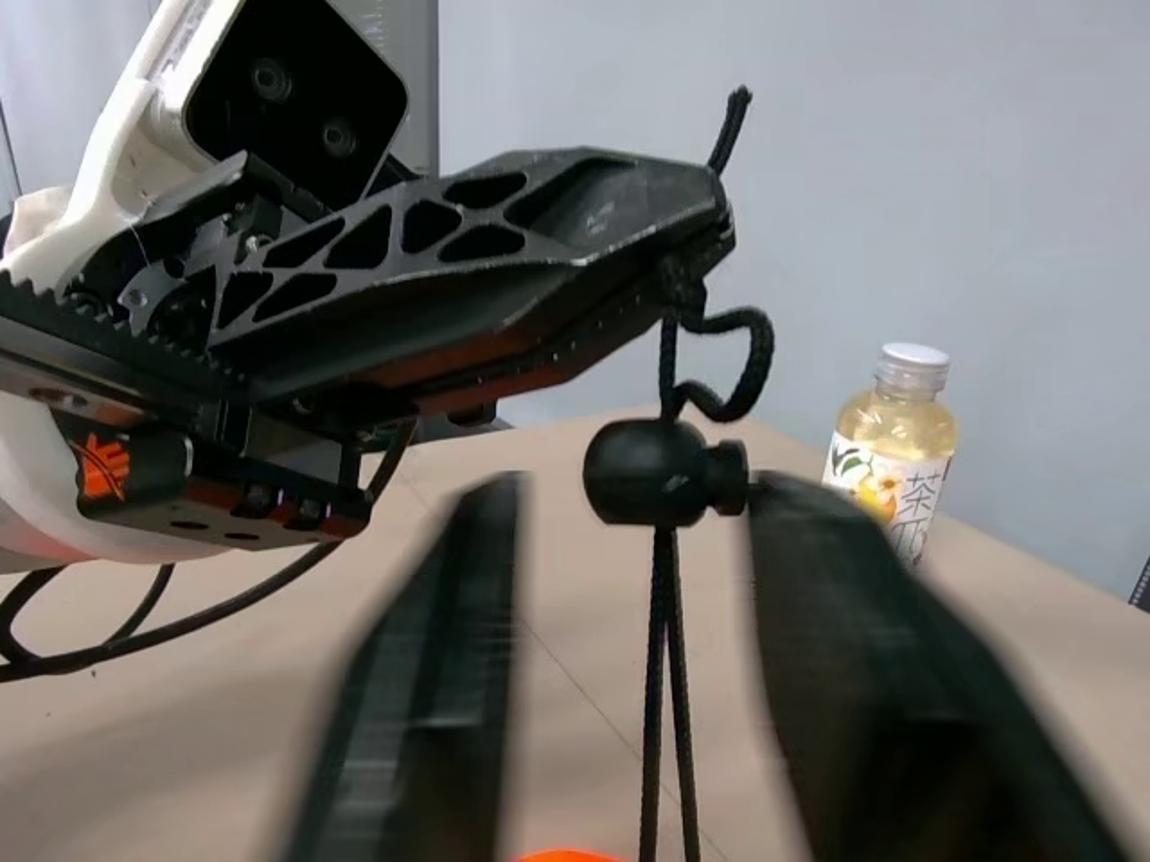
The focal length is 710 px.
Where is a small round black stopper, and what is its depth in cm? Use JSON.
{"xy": [653, 474], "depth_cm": 9.1}
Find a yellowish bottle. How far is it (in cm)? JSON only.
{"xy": [895, 439], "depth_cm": 40.3}
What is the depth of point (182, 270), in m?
0.125
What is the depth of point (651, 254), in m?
0.085
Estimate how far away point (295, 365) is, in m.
0.104
